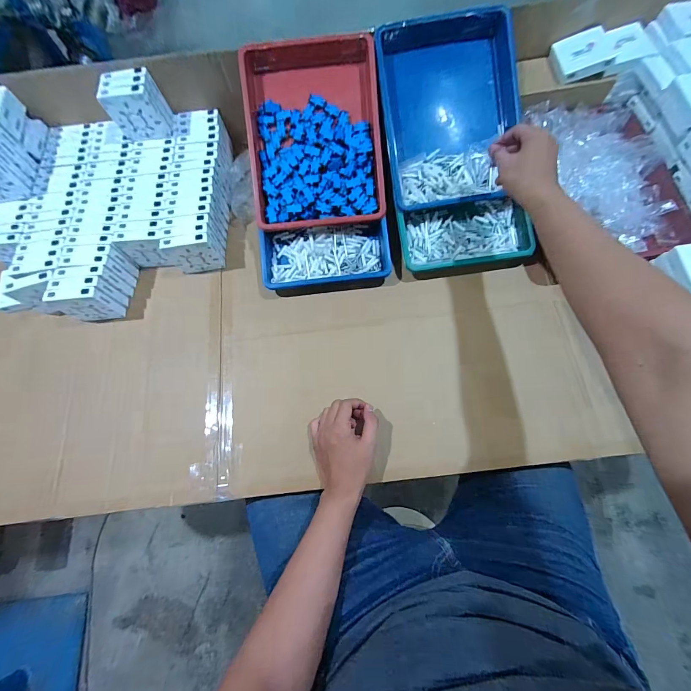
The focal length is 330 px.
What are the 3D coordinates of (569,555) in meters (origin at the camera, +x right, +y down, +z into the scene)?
(0.302, 0.282, 0.443)

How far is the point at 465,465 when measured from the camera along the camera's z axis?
508 millimetres

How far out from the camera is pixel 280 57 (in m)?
0.586

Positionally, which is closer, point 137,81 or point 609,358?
point 609,358

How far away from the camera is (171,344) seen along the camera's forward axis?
0.625 m

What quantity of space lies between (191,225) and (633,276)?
0.636 meters

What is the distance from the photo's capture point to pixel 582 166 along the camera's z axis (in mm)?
610

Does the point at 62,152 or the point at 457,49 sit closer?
the point at 457,49

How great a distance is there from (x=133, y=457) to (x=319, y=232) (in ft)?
1.680

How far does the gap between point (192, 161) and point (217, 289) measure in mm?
251

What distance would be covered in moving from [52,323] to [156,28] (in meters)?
2.029

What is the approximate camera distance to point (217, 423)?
1.867ft

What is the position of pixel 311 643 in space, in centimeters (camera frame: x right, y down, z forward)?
(-3.9, 33.7, 37.3)

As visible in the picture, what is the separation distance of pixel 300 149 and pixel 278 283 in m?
0.250

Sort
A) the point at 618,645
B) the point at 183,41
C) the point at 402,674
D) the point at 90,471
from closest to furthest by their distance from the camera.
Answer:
the point at 402,674 → the point at 618,645 → the point at 90,471 → the point at 183,41

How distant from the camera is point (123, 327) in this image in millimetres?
633

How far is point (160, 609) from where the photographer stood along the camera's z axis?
1.118 metres

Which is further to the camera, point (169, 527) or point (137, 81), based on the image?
point (169, 527)

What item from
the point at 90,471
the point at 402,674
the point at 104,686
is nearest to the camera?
the point at 402,674

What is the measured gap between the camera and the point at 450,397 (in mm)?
553

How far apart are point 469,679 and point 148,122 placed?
91.3cm

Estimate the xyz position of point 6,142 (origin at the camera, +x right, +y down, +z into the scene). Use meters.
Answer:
(-0.614, -0.368, 0.597)

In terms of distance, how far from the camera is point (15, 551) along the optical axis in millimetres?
1169
